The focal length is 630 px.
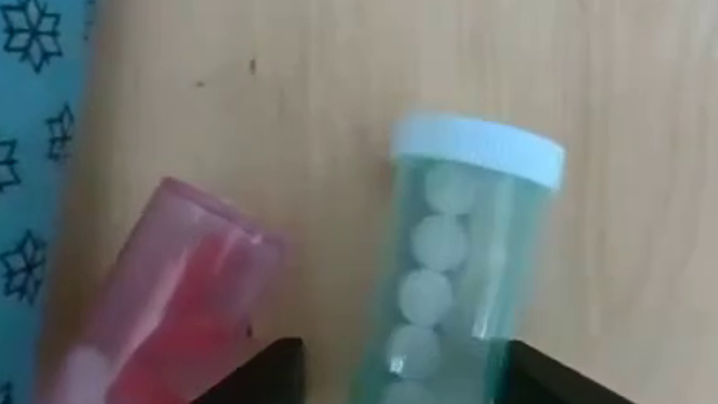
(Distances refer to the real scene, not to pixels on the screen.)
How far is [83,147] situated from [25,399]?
44 mm

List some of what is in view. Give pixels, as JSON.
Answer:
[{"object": "clear pale-green vial", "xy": [447, 329]}]

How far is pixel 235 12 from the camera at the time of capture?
0.379 feet

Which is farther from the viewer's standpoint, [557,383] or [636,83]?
[636,83]

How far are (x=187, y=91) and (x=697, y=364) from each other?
0.113 meters

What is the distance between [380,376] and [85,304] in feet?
0.171

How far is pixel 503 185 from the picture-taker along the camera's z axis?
95 mm

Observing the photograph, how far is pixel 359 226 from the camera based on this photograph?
11.5cm

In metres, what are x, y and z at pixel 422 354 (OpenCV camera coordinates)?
(0.010, 0.023, 0.094)

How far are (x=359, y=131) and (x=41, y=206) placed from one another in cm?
5.6

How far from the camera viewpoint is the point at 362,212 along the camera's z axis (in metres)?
0.116

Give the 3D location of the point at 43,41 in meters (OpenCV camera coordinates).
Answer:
(-0.044, -0.022, 0.087)

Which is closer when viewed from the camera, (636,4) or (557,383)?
(557,383)

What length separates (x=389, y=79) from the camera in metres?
0.120

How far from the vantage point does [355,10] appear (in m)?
0.120

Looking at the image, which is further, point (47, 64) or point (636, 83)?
point (636, 83)

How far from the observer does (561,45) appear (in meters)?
0.127

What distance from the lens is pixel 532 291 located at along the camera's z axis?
12.0 centimetres
